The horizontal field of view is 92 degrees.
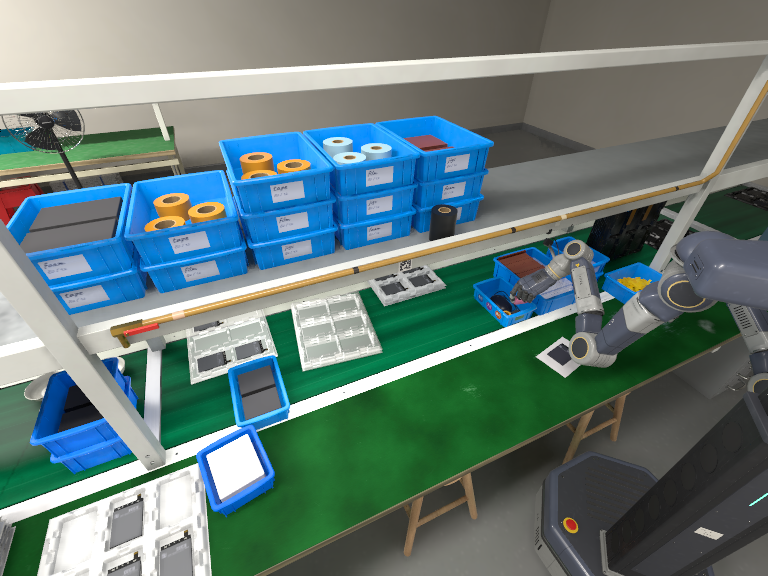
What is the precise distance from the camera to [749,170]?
52.58 inches

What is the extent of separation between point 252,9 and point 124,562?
14.810ft

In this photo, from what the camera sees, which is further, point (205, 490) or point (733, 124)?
point (733, 124)

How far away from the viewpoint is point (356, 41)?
4233mm

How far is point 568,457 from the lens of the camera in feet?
5.386

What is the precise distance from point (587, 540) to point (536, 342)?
26.62 inches

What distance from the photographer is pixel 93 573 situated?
2.406 feet

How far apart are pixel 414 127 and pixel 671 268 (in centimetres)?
77.6

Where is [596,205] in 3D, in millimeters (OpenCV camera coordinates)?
(620, -241, 1076)

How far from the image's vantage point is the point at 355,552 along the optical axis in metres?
1.409

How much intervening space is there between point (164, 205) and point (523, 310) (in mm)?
1124

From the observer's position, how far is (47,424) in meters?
0.852

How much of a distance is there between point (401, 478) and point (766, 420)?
742 millimetres

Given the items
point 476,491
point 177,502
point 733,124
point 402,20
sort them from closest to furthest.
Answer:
1. point 177,502
2. point 733,124
3. point 476,491
4. point 402,20

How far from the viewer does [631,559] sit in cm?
107.1

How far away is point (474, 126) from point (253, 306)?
560.9cm

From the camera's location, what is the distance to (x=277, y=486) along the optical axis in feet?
2.881

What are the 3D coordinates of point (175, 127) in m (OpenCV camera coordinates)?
(-2.249, -1.731, 3.977)

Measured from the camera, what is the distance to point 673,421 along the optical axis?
1.854 m

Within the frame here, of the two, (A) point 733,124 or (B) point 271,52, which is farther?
(B) point 271,52

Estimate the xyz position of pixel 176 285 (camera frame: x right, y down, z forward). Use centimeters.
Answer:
(-46.0, -0.6, 81.7)

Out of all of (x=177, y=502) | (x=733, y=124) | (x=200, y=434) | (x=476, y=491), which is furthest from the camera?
(x=476, y=491)
